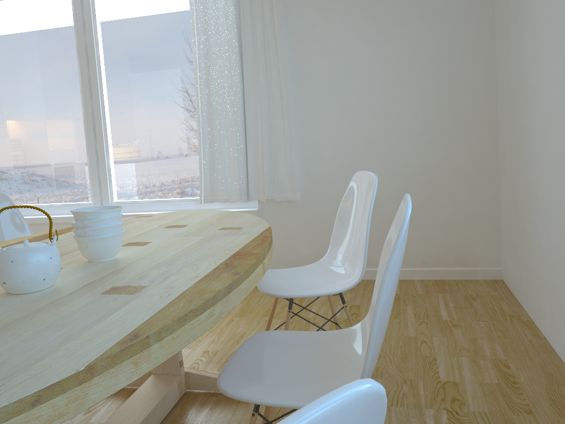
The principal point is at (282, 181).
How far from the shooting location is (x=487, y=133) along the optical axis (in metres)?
3.29

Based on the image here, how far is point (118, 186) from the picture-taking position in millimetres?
4041

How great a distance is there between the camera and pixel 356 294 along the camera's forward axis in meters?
3.24

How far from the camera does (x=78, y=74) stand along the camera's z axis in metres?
4.02

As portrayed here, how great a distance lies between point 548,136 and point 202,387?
6.20 feet

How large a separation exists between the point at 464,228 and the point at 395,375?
155 cm

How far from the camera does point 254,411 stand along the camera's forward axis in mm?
1195

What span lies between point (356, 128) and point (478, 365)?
1.80 m

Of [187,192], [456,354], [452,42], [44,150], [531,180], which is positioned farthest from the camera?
[44,150]

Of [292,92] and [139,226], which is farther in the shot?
[292,92]

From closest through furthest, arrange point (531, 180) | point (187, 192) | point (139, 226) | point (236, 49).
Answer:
1. point (139, 226)
2. point (531, 180)
3. point (236, 49)
4. point (187, 192)

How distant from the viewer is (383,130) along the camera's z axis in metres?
3.44

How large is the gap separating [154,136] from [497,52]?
2.58m

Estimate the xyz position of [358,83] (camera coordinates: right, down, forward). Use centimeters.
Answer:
(53, -69, 344)

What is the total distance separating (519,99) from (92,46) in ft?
10.4

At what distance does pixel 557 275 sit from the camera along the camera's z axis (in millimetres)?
2177

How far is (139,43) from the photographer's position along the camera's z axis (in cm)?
388

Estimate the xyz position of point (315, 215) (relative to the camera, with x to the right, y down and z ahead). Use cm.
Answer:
(24, 25, 360)

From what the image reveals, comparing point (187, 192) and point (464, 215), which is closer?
point (464, 215)

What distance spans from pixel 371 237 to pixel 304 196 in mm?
566

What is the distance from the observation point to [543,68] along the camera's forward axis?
224 centimetres

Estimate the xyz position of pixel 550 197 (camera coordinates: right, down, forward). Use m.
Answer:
(1.22, 0.08, 2.23)
